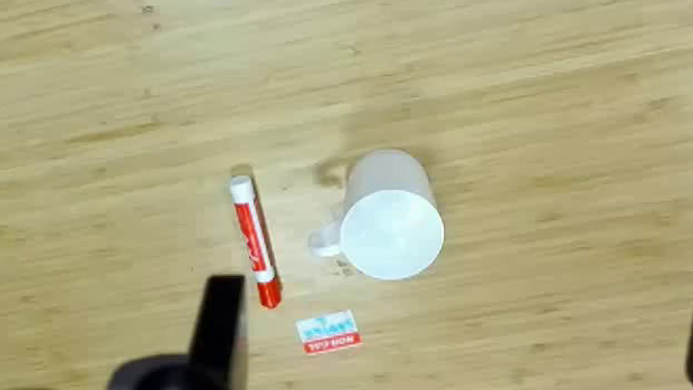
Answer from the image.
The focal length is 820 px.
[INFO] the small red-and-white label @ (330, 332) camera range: 72 centimeters
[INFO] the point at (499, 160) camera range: 64 centimeters
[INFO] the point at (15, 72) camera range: 61 centimeters
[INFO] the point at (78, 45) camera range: 60 centimeters
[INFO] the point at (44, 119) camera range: 63 centimeters
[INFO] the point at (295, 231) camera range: 67 centimeters
